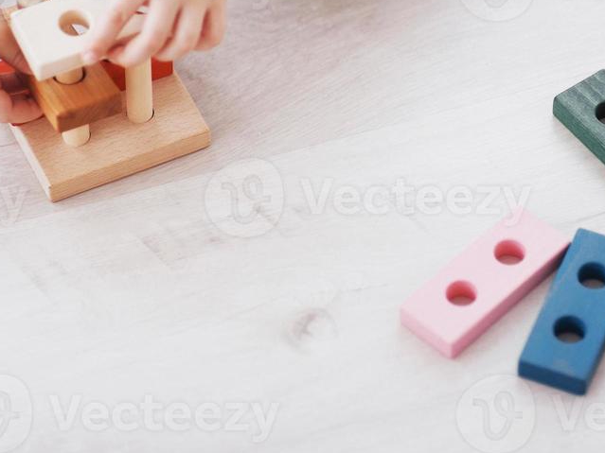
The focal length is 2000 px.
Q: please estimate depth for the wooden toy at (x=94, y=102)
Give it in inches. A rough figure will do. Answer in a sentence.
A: The range from the camera to the wooden toy at (x=94, y=102) is 46 in.
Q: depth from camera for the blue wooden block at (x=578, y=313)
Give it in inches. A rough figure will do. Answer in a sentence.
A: The blue wooden block at (x=578, y=313) appears at a camera distance of 45 in.
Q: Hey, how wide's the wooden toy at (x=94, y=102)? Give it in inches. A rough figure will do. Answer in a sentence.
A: Width-wise, the wooden toy at (x=94, y=102) comes in at 5 in.
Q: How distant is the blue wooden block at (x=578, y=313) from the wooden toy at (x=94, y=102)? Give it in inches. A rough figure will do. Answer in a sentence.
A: A string stretched from the wooden toy at (x=94, y=102) to the blue wooden block at (x=578, y=313) would measure 12 in.
